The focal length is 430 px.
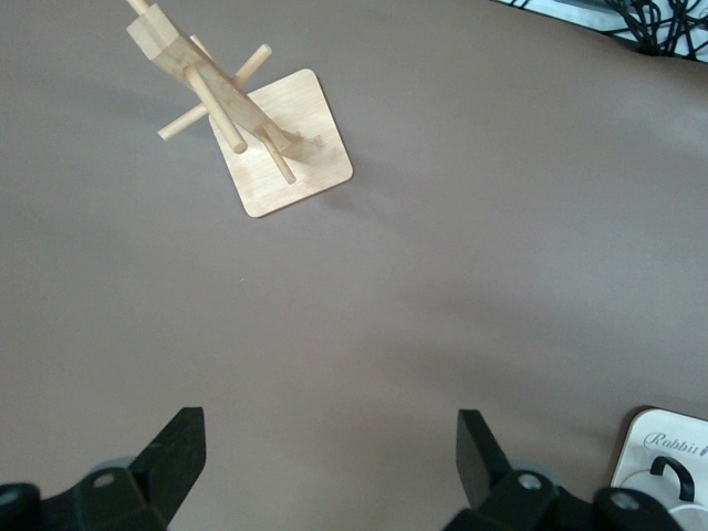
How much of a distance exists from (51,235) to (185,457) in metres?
0.652

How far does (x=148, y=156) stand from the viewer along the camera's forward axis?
2.026 feet

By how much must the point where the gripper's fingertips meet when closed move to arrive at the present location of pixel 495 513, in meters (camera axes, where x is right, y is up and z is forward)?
(0.039, 0.012, -0.076)

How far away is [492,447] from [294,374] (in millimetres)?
532

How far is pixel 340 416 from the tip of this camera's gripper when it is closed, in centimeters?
49.0

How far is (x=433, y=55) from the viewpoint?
582mm

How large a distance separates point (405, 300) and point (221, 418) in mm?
328

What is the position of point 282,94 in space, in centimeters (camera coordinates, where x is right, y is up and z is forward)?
(-10.3, 24.3, 59.0)

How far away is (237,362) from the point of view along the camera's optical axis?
63.3 centimetres

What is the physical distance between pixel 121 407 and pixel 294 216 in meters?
0.397

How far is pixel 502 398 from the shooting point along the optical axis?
0.613 metres

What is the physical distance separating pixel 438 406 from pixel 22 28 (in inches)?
31.81

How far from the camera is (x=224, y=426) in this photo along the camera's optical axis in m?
0.642

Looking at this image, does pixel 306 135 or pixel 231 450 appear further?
pixel 231 450

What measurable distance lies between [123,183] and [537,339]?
2.092ft

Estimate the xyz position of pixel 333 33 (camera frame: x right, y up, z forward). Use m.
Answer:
(-0.033, 0.326, 0.587)

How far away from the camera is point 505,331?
60.6cm

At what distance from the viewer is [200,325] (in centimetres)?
63.2

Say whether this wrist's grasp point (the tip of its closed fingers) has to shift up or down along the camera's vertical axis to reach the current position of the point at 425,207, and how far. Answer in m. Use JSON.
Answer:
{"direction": "up", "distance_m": 0.150}

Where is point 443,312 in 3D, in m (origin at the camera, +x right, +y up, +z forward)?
(0.121, -0.060, 0.609)

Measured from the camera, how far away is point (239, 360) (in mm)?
632

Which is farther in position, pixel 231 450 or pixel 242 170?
pixel 231 450

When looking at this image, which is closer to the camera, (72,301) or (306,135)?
(306,135)

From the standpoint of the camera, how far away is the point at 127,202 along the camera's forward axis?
0.625 m

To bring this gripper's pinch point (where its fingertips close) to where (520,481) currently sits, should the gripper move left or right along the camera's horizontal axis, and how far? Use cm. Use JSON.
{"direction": "right", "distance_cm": 5.1}
